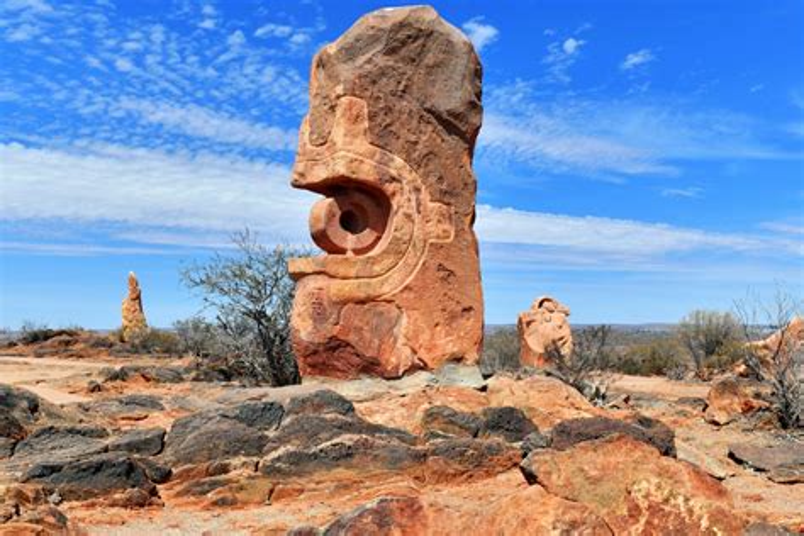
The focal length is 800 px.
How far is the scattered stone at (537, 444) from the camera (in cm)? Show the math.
Edges: (520, 447), (550, 436)
Real size: about 25.2 cm
Size in pixels = sqrt((550 - 520)^2 + (447 - 436)^2) = 32 px
Distance = focal length * real size / size in pixels = 800 * 25.2 / 32 = 630.0 cm
